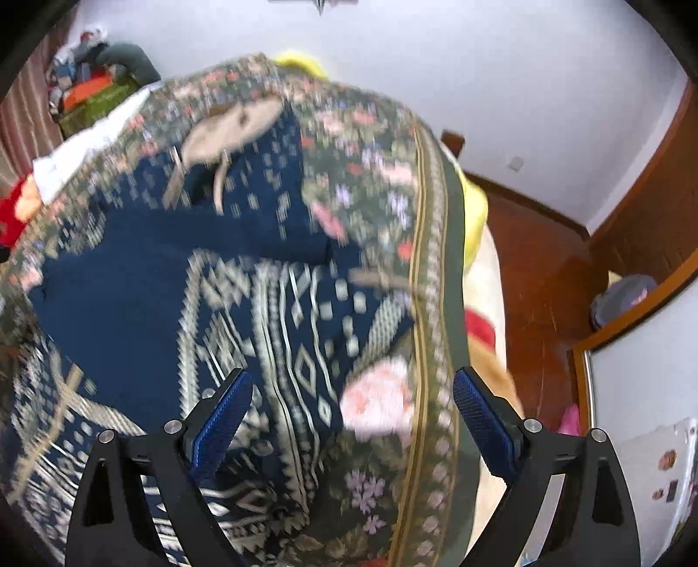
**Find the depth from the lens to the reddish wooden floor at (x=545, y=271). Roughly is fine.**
115 cm.

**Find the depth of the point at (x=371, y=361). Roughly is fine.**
17 cm.

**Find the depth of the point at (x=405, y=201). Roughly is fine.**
29 cm.

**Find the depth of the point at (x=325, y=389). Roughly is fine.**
15 cm.

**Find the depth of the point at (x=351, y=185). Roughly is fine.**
29 cm.

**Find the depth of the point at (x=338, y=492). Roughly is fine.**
13 cm.

